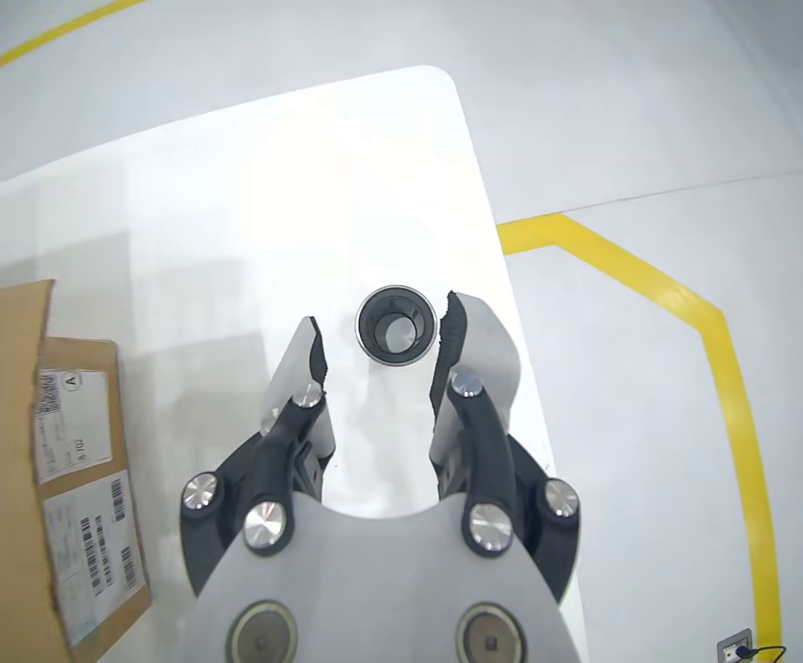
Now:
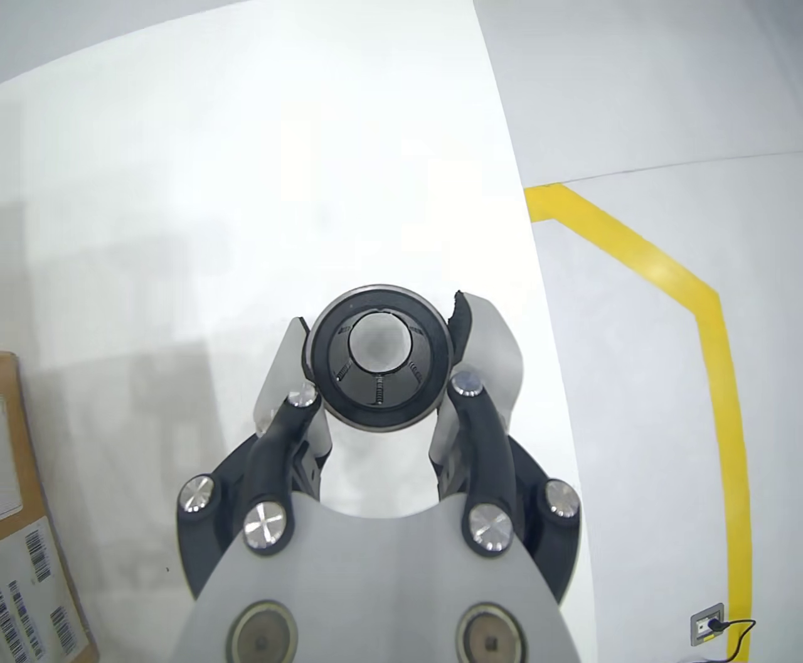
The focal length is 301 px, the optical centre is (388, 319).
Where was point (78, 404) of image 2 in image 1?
[160, 381]
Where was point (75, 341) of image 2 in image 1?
[162, 335]
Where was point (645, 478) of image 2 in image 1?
[660, 496]
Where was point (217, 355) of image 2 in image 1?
[266, 345]
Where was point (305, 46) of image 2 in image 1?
[333, 125]
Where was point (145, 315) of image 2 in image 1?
[216, 316]
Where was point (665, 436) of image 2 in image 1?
[678, 454]
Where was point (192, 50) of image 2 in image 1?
[253, 129]
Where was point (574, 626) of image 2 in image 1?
hidden
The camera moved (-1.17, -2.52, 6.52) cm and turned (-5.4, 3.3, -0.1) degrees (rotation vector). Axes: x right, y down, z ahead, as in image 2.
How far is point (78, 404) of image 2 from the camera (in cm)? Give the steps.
Match in image 1: (160, 381)
Lens distortion: too large to triangulate
Depth ~ 18.6 cm
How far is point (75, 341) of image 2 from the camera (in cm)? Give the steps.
Match in image 1: (162, 335)
Lens distortion: too large to triangulate
Depth ~ 18.7 cm
